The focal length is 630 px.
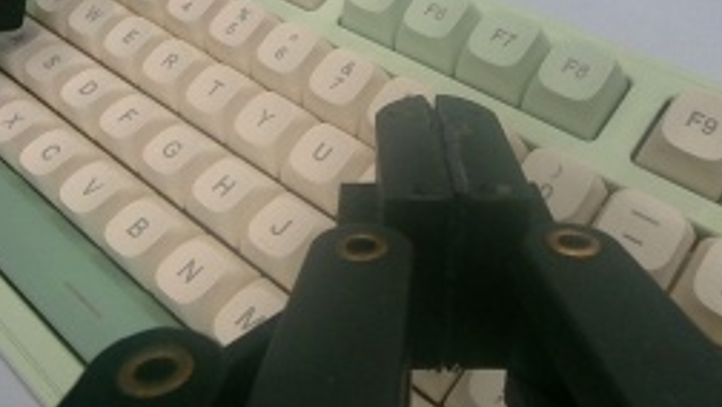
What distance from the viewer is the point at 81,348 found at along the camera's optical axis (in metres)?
0.135

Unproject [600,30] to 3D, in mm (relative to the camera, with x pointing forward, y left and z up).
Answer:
(190, -76, 55)

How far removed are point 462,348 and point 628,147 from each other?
0.074m

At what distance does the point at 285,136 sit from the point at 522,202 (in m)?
0.087

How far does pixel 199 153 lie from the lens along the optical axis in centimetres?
15.1

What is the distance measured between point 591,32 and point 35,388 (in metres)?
0.177

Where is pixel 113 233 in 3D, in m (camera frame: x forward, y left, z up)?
(0.143, 0.056, -0.007)

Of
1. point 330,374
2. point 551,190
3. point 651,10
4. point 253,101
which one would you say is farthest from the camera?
point 651,10

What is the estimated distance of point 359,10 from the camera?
0.524 ft

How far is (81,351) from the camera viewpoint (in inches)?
5.30

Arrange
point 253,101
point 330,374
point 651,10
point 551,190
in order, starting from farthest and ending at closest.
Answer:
point 651,10
point 253,101
point 551,190
point 330,374

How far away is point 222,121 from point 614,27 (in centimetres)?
12.4

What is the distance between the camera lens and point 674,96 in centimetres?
13.6

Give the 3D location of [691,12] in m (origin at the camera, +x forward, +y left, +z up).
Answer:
(0.187, -0.104, 0.060)

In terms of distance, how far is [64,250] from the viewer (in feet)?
0.477

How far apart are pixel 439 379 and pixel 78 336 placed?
0.076 m

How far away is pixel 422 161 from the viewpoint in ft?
0.253

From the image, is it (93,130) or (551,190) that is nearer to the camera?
(551,190)

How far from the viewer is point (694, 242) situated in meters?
0.120

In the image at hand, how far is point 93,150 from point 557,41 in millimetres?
118

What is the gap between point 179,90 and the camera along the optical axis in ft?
0.539

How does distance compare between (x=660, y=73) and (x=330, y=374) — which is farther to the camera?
(x=660, y=73)

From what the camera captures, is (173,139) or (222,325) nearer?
(222,325)
